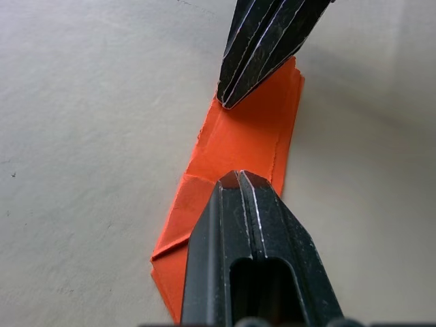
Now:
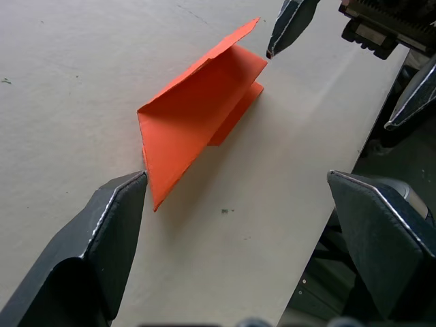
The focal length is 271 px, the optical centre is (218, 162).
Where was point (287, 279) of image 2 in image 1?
out of view
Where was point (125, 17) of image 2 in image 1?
[64, 39]
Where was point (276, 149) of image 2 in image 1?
[361, 182]
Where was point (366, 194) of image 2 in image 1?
on the gripper
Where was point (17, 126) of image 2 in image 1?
out of view
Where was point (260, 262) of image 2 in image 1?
out of view
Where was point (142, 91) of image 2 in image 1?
[122, 162]
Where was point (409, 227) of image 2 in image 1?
on the gripper
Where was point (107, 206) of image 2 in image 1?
on the gripper
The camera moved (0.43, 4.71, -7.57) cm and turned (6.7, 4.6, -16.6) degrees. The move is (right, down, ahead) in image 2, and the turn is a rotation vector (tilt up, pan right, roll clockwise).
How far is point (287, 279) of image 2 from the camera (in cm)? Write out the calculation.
Match in image 1: out of view, so can't triangulate
Depth ≈ 14.6 cm
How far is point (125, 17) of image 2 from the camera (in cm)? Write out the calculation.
Match in image 1: (64, 39)
Lens distortion: small
With the camera's turn undone = (64, 39) rotated by (-6.7, -4.6, 16.6) degrees = (81, 30)
Disparity in x = 81 - 125 = -44 px
Pixels from centre = 81 - 218 = -137 px
Depth = (focal length * move right - pixels from centre * move ahead) / disparity = (271 * 0.43 - (-137) * (-7.57)) / (-44) = (116.53 - 1037.09) / (-44) = -920.56 / (-44) = 20.9 cm
